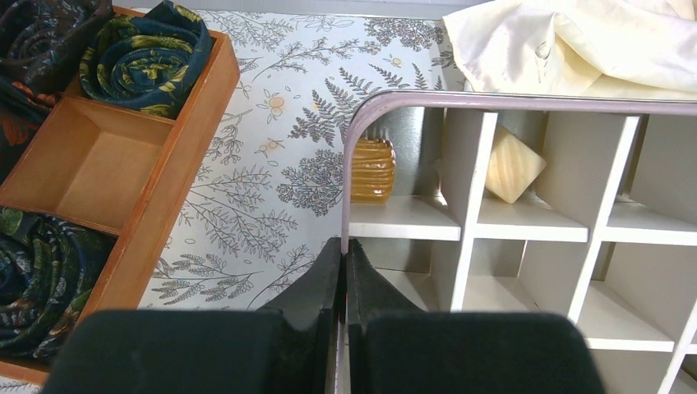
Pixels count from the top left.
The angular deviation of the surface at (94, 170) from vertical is 89 degrees.
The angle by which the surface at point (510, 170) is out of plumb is 56 degrees.
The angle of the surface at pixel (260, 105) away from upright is 90 degrees.
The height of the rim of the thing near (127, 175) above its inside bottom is 4.6 centimetres.
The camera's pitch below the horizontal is 68 degrees.
